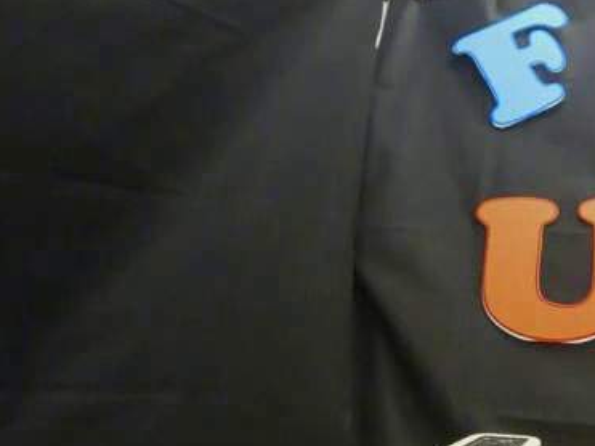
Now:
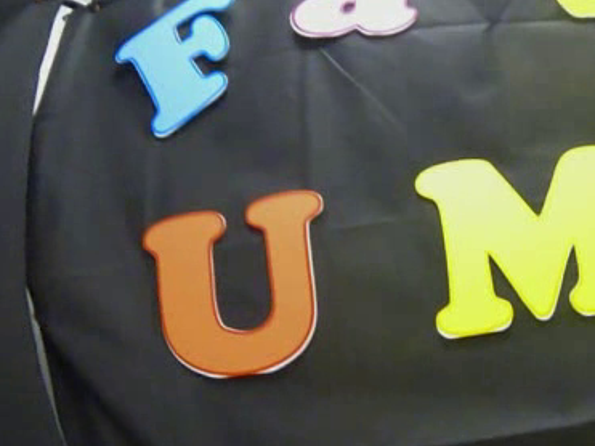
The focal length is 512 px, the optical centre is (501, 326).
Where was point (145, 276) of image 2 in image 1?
[472, 242]
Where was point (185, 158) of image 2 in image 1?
[520, 149]
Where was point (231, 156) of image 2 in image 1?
[566, 158]
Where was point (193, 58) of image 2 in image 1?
[532, 66]
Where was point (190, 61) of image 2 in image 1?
[529, 68]
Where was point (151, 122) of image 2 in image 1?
[490, 112]
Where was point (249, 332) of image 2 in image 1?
[564, 307]
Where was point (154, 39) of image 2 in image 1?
[491, 40]
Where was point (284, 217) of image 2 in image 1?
out of view
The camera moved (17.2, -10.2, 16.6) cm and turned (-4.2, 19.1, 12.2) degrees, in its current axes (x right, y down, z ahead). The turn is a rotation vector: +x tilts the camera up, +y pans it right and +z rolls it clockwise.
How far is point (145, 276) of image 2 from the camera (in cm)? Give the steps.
In image 1: (472, 242)
Lens distortion: too large to triangulate
Depth by eye ≈ 66.8 cm
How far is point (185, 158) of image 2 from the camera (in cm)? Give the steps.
In image 1: (520, 149)
Lens distortion: too large to triangulate
Depth by eye ≈ 68.0 cm
